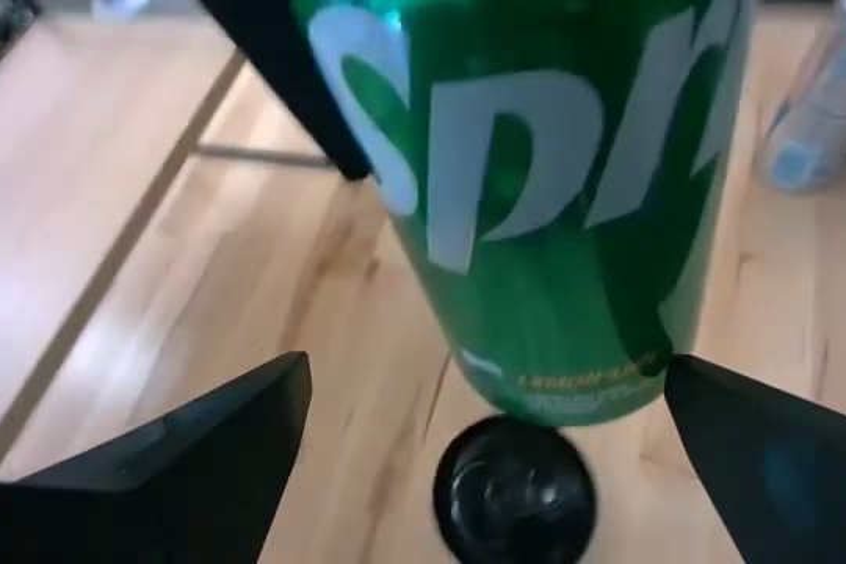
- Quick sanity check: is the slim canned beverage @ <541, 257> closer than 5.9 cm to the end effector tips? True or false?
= true
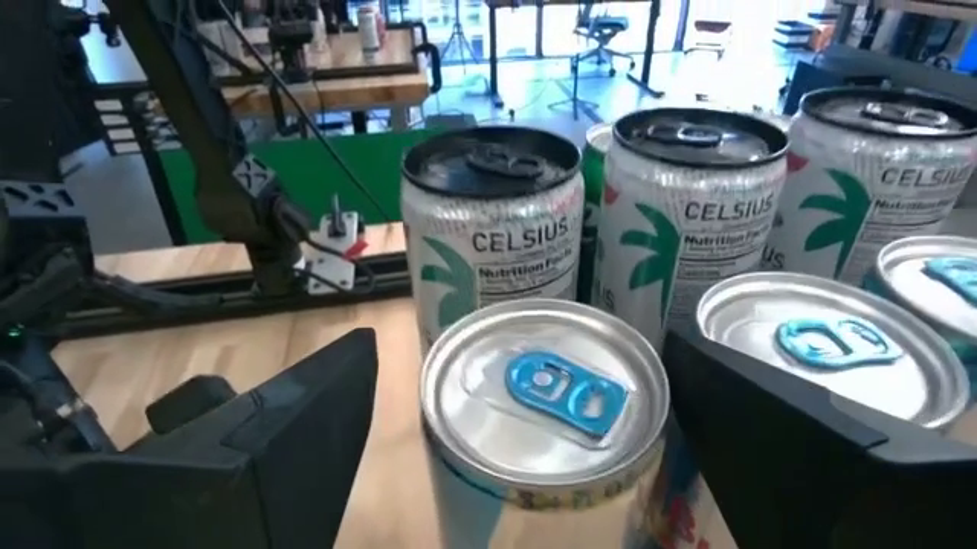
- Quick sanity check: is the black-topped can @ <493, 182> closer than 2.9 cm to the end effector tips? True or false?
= false
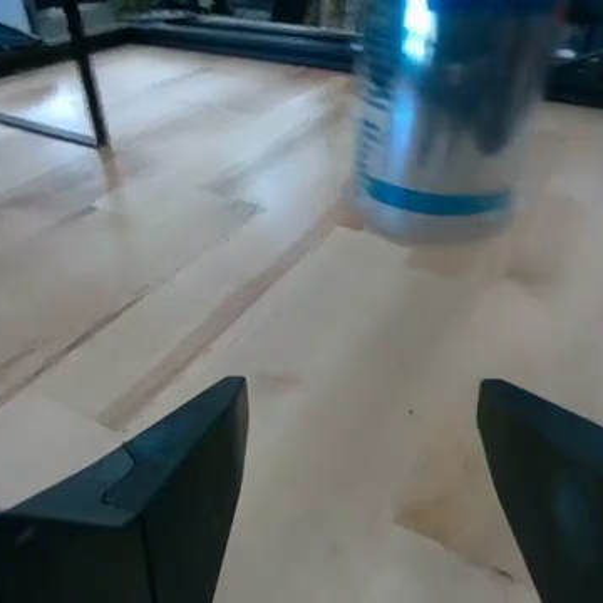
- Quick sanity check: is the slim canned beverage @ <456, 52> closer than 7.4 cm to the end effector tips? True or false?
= false
